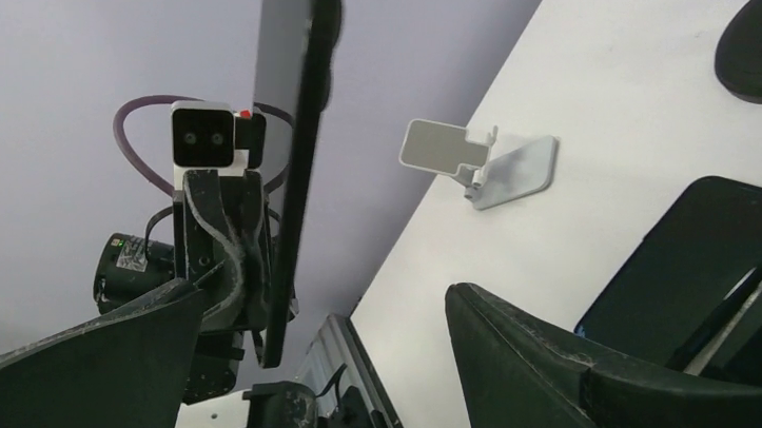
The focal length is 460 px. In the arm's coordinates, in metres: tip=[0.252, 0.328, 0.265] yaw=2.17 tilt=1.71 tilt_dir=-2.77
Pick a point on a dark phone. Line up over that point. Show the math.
Dark phone: at (710, 238)
Spot straight below the gripper: below the picture
Error right in the picture ~ 0.075 m
Error up in the picture ~ 0.126 m
Picture right, in the arm's axes = (cos(yaw), sin(yaw)) = (cos(2.17), sin(2.17)) = (-0.564, 0.826)
Picture up, in the arm's axes = (-sin(yaw), cos(yaw)) = (-0.826, -0.564)
Move = error right * picture right + error up * picture up = 0.075 * (-0.564, 0.826) + 0.126 * (-0.826, -0.564) = (-0.146, -0.009) m
New position = tip + move = (0.252, 0.328) + (-0.146, -0.009) = (0.106, 0.319) m
Distance to move = sqrt((-0.146)**2 + (-0.009)**2) = 0.146 m
Lined up before the move (within 0.02 m)? 0.146 >= 0.02, so no
